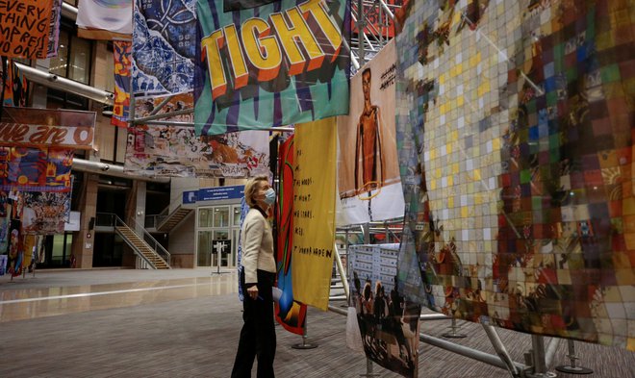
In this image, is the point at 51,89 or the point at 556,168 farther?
the point at 51,89

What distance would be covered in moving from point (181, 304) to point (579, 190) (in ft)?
29.0

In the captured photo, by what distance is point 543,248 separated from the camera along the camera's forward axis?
1250 millimetres

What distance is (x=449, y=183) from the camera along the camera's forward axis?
1.66 m

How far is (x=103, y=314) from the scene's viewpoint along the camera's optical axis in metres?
7.56

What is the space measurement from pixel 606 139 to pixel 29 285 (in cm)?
1667

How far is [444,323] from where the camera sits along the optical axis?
6.24 meters

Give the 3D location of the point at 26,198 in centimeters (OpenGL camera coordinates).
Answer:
(-1140, -38, -1638)

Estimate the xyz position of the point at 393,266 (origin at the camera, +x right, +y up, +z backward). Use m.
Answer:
(0.42, -0.44, -2.34)

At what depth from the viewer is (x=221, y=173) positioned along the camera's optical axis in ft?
26.7

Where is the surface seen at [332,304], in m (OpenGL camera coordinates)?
(0.32, -2.46, -8.92)

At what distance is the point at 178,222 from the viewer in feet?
103

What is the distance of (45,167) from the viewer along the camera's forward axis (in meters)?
11.9

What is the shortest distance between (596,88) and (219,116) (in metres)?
2.70

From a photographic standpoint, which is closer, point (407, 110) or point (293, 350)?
point (407, 110)

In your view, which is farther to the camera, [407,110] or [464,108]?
[407,110]

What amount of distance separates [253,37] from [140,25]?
3085 millimetres

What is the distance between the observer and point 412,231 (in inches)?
73.7

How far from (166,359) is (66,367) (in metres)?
0.91

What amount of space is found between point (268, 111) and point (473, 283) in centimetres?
201

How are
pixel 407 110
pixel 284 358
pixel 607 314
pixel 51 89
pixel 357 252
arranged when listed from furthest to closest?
pixel 51 89, pixel 284 358, pixel 357 252, pixel 407 110, pixel 607 314

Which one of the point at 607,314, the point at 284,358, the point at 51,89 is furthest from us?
the point at 51,89

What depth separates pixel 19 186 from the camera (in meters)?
11.4
